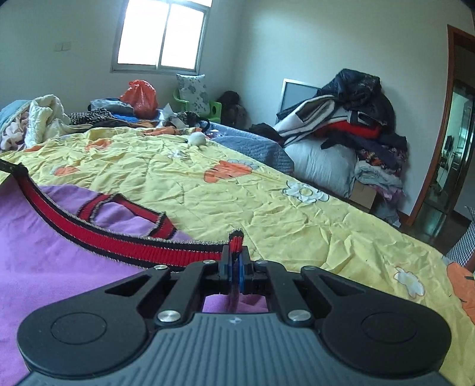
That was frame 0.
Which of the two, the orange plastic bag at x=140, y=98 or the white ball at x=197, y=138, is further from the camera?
the orange plastic bag
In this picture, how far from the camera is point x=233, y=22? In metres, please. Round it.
2.4 m
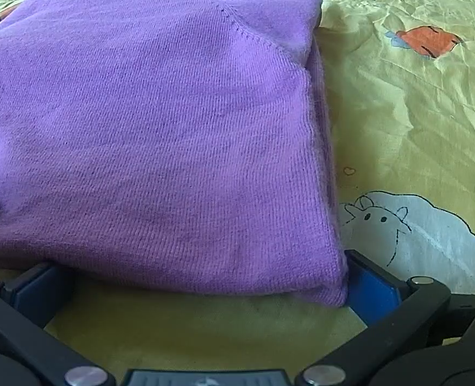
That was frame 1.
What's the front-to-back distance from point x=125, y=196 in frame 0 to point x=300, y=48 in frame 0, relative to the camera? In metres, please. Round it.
1.7 m
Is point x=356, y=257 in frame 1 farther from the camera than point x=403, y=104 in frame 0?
nope
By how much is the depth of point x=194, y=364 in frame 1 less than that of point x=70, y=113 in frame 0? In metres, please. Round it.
1.5 m
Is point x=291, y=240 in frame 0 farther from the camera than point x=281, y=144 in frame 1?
yep
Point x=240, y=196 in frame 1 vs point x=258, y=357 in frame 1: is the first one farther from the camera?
yep
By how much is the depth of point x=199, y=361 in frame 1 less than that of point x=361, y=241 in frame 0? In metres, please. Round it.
0.2 m
